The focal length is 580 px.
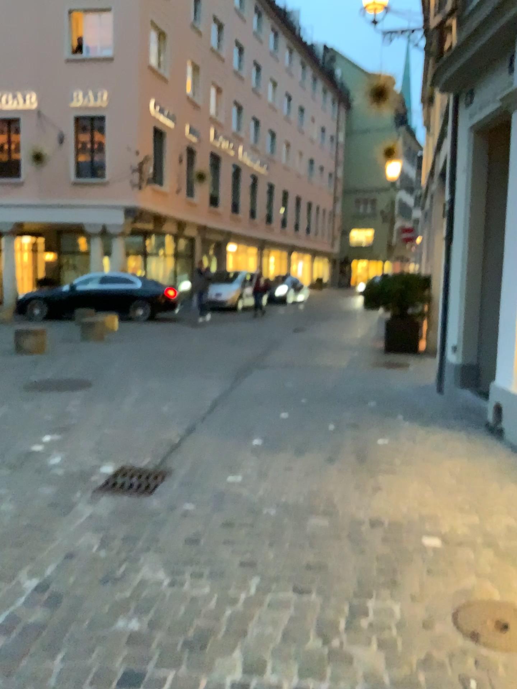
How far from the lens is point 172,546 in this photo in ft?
9.27

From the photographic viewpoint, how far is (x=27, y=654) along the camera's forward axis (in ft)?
6.54

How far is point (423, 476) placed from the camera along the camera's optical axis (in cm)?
380

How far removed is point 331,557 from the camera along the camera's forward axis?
2703mm

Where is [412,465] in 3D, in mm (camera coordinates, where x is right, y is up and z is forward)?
(1074, -894, 4023)

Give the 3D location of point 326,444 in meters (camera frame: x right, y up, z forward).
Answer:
(0.54, -0.84, 4.55)

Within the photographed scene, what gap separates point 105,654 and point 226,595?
22.1 inches

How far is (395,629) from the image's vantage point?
212 cm

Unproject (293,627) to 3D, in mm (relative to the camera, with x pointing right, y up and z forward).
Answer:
(133, -1069, 2133)

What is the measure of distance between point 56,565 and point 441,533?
1.88 meters

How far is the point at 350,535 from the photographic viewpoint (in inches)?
115

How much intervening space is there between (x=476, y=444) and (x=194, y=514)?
2.46m

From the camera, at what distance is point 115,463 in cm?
408

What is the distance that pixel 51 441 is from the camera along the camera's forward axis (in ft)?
14.7

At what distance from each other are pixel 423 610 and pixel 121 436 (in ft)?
9.95

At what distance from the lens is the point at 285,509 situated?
328 cm

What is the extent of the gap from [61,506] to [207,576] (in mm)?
1170
